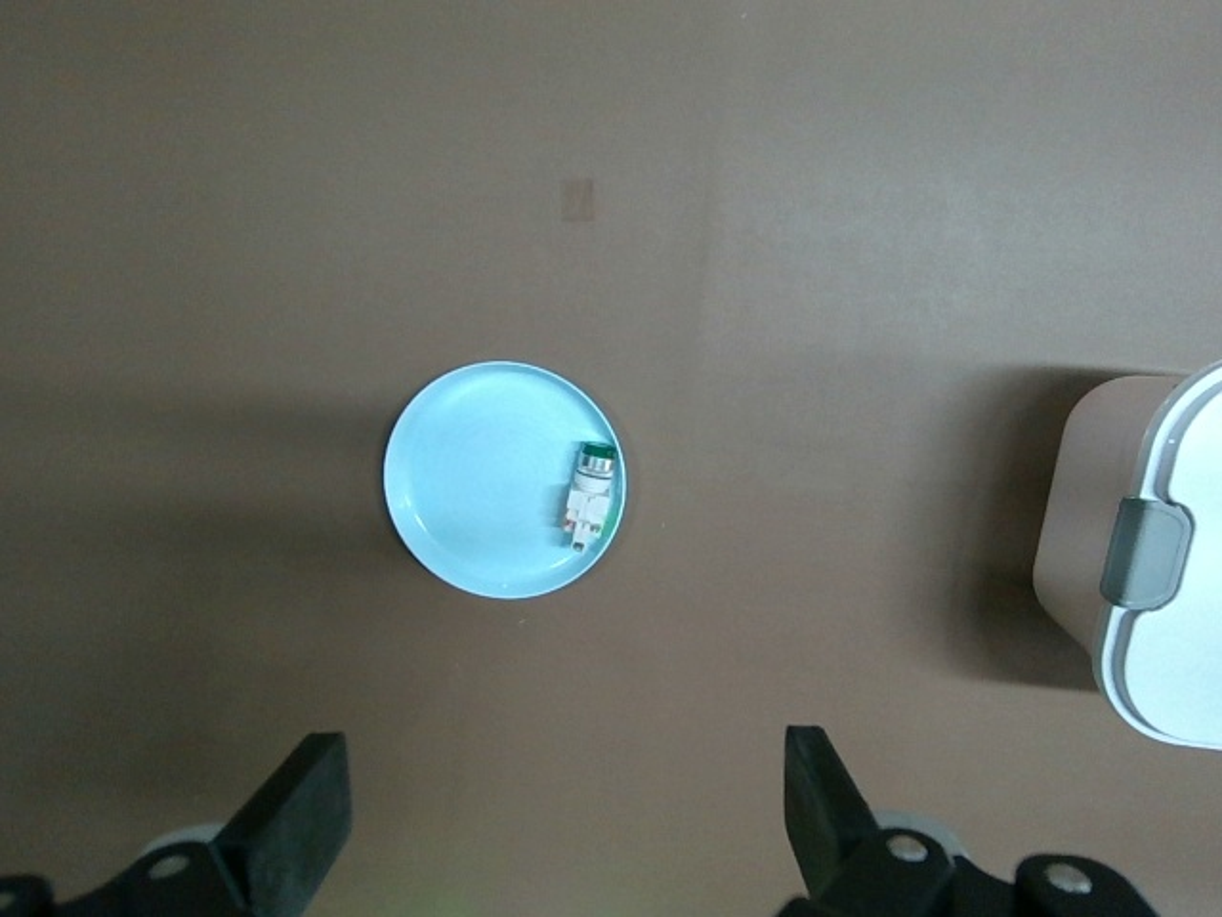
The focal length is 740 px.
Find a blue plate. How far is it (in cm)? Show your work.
Pixel: (482, 449)
Endpoints: (384, 479), (625, 479)
Apparent size = 625 - 384 = 241 px
Real size ≈ 18.6 cm
Depth = focal length × real size / apparent size = 740 × 18.6 / 241 = 57.1 cm
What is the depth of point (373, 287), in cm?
55.5
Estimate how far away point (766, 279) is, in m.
0.546
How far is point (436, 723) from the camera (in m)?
0.624
